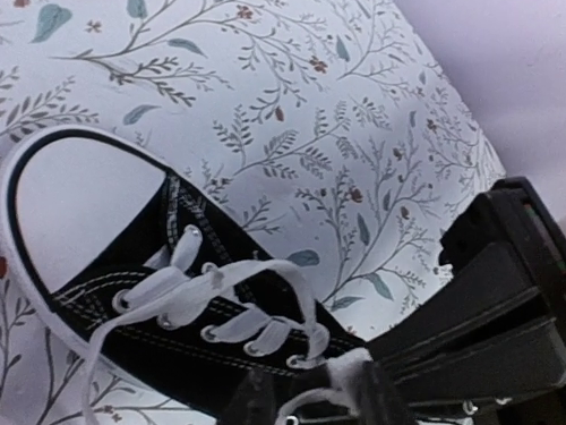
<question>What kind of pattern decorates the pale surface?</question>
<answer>Leafy branches and small flowers</answer>
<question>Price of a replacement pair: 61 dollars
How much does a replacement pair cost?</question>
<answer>A replacement pair costs 61 dollars.</answer>
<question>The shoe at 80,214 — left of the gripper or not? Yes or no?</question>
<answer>yes</answer>
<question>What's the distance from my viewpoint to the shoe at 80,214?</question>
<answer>about 0.118 m</answer>
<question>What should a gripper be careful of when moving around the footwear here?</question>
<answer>Snagging the loose laces</answer>
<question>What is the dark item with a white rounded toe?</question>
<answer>A sneaker</answer>
